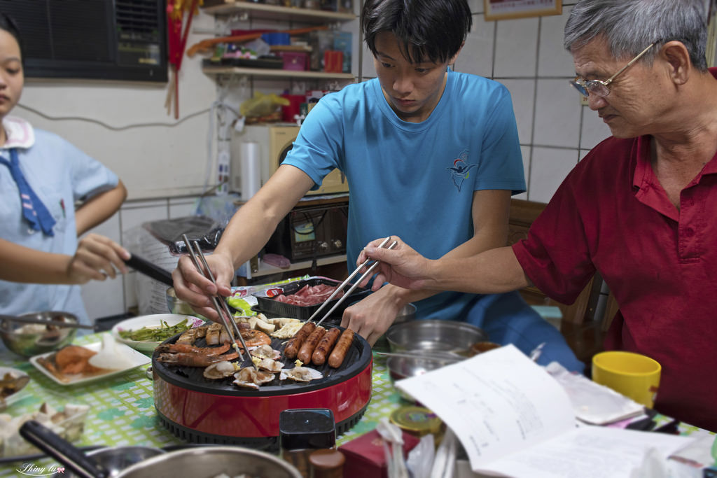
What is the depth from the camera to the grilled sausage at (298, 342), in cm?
108.6
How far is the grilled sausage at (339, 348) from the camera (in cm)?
105.7
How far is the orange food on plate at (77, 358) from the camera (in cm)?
77.5
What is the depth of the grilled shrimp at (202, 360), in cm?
99.3
